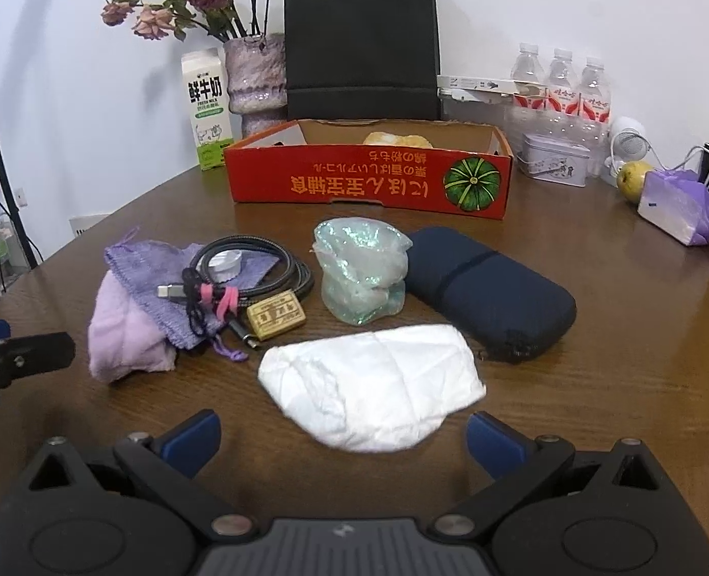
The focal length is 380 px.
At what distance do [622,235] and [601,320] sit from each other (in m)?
0.204

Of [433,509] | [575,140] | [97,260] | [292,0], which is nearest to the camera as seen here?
[433,509]

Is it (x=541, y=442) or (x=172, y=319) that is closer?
(x=541, y=442)

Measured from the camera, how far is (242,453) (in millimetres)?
162

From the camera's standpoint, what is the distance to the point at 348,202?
0.424m

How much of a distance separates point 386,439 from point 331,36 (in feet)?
1.966

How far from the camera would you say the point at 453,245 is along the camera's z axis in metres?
0.263

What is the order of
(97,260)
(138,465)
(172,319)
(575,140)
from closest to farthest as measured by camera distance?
(138,465), (172,319), (97,260), (575,140)

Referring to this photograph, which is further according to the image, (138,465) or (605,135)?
(605,135)

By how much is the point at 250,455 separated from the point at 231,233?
0.874ft

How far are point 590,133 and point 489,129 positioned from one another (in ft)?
0.663

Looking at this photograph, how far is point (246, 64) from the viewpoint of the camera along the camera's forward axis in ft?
1.824

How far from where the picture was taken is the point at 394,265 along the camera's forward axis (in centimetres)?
22.2

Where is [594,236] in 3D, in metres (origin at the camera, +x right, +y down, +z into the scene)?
(0.262, -0.062, 0.353)

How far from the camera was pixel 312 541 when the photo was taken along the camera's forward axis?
4.8 centimetres

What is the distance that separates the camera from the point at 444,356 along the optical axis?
0.195 m

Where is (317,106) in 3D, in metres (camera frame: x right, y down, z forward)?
(-0.060, -0.309, 0.587)

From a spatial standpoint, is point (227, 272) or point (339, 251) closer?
point (339, 251)

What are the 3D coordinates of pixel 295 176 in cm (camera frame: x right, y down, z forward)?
(-6.5, -12.7, 41.2)

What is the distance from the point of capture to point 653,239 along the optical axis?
1.166 ft

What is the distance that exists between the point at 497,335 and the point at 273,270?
0.601 feet

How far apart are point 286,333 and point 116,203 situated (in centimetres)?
103.9

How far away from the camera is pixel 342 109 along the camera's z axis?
1.899ft
